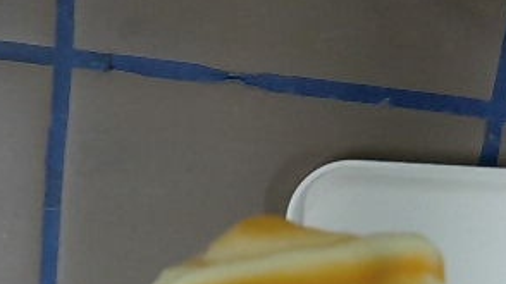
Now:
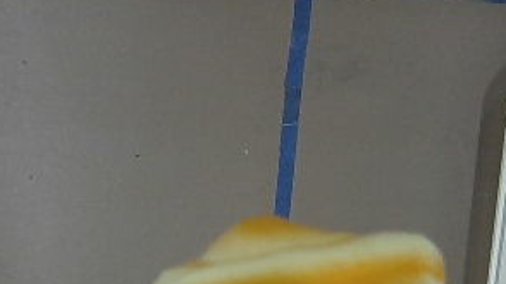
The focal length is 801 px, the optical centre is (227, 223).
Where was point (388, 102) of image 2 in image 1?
[158, 192]
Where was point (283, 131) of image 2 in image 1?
[44, 216]
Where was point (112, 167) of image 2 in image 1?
out of view
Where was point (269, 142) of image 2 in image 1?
[29, 226]
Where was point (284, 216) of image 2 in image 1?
out of view
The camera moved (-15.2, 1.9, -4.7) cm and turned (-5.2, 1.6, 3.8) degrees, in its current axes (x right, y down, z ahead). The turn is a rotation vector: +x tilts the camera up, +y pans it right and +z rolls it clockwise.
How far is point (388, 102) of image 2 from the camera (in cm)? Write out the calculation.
In image 1: (158, 192)
Lens distortion: small
With the camera's turn undone = (158, 192) rotated by (5.2, -1.6, -3.8) degrees = (130, 124)
Shift in x = 130 − 388 = -258 px
Pixels from centre = 130 − 227 = -97 px
Depth = (focal length × move right − pixels from centre × move ahead) / shift = (801 × (-15.2) − (-97) × (-4.7)) / (-258) = (-12175.2 − 455.9) / (-258) = -12631.1 / (-258) = 49.0 cm
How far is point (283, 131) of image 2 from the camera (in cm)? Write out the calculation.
In image 1: (44, 216)
Lens distortion: small
With the camera's turn undone = (44, 216) rotated by (5.2, -1.6, -3.8) degrees = (17, 156)
Shift in x = 17 − 283 = -266 px
Pixels from centre = 17 − 227 = -210 px
Depth = (focal length × move right − pixels from centre × move ahead) / shift = (801 × (-15.2) − (-210) × (-4.7)) / (-266) = (-12175.2 − 987) / (-266) = -13162.2 / (-266) = 49.5 cm
